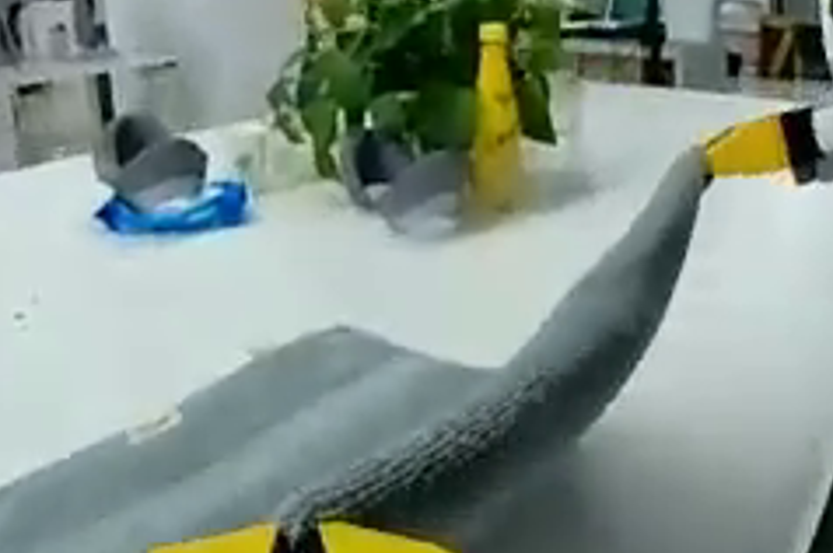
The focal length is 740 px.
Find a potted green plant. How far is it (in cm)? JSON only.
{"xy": [386, 64], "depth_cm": 84.6}
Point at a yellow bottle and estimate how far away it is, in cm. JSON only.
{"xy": [495, 82], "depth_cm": 81.1}
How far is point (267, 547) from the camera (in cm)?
10.1
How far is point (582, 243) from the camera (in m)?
0.721
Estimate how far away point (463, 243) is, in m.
0.747
